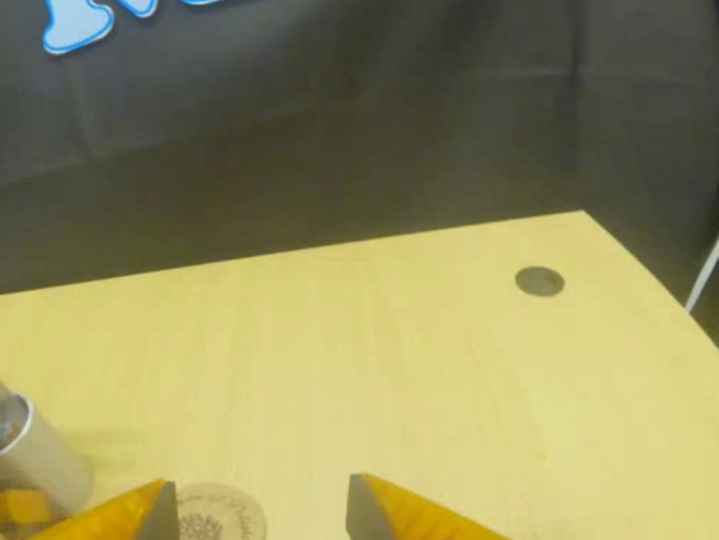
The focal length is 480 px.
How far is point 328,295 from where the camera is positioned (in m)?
0.531

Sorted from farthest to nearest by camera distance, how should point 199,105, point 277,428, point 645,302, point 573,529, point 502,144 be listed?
point 502,144 > point 199,105 > point 645,302 > point 277,428 > point 573,529

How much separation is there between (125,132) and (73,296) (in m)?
0.280

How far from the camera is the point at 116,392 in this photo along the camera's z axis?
403 millimetres

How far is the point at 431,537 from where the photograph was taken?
10.3 centimetres

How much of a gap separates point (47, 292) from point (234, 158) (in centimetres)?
37.7

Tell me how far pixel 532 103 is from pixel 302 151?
12.58 inches

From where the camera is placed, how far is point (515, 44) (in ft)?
1.689

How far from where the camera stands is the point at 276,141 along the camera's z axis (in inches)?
22.20

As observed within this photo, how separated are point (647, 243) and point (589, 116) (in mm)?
257

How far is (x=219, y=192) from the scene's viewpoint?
596 mm

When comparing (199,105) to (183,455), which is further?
(199,105)

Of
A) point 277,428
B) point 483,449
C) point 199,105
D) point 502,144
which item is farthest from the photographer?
point 502,144

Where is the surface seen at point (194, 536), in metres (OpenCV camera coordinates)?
(-0.102, 0.209, 0.258)

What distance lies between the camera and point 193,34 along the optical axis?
474mm

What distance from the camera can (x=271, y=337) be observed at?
472 mm

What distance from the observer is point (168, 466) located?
320 mm

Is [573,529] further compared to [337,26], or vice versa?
[337,26]

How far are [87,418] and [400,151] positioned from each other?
50.6cm

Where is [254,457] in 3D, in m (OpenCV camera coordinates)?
(-0.076, 0.167, 0.332)

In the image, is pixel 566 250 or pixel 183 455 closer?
pixel 183 455

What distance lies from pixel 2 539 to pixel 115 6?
67.3 centimetres

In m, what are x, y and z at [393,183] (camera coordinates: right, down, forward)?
(0.048, -0.128, 0.609)
